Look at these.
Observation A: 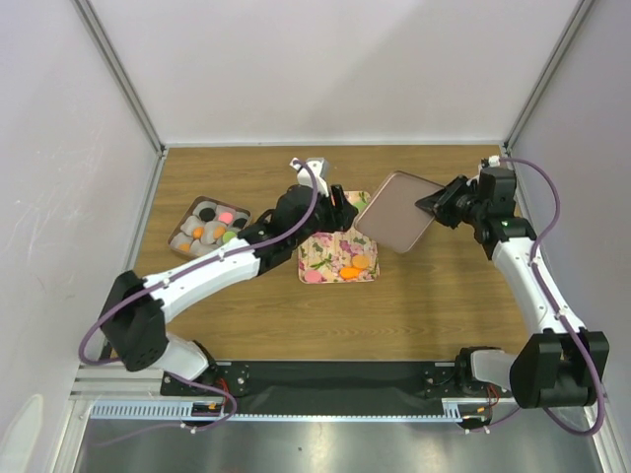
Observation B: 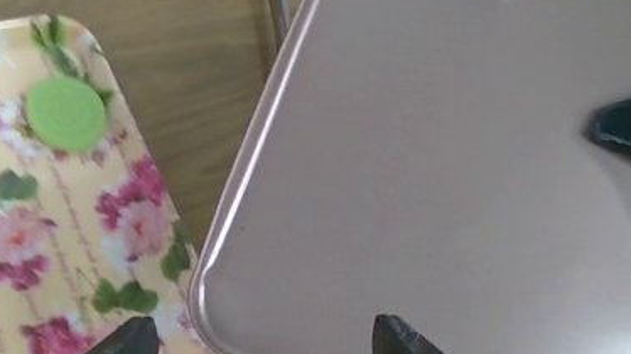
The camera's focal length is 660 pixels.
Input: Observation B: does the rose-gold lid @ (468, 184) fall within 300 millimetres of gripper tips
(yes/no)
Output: yes
